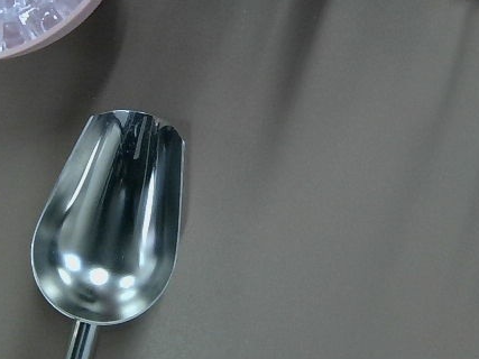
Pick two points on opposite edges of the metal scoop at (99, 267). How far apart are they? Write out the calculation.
Actual size ≈ 9.5 cm
Endpoints: (33, 239), (161, 294)
Size in pixels = √((161 − 33)² + (294 − 239)²) = 139 px
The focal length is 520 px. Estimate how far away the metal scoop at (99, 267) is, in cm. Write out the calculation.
Depth = focal length × actual size / size in pixels = 520 × 9.5 / 139 = 35.5 cm
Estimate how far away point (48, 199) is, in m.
0.392
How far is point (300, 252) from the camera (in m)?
0.386
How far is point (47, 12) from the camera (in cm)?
32.2
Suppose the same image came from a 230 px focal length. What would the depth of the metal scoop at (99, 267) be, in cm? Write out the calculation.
Depth = focal length × actual size / size in pixels = 230 × 9.5 / 139 = 15.7 cm
